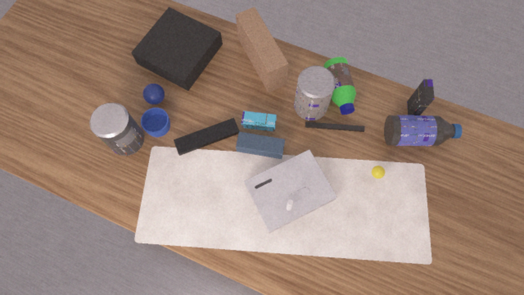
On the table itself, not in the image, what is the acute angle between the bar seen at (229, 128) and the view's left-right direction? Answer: 22°
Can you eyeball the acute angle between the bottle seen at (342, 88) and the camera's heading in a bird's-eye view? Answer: 8°
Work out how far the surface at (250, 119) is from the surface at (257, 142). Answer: 58 mm
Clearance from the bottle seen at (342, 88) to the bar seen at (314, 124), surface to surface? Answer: 21 mm
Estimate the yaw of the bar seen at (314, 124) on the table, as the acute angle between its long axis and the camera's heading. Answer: 84°
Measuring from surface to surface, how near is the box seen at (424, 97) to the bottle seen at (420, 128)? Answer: 7 mm
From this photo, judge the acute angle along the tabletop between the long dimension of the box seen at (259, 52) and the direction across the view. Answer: 64°
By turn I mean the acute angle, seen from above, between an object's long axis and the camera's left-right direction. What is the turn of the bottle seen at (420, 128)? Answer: 1°
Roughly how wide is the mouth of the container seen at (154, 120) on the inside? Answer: 53 mm
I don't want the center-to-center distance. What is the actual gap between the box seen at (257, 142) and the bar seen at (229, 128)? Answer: 8 mm
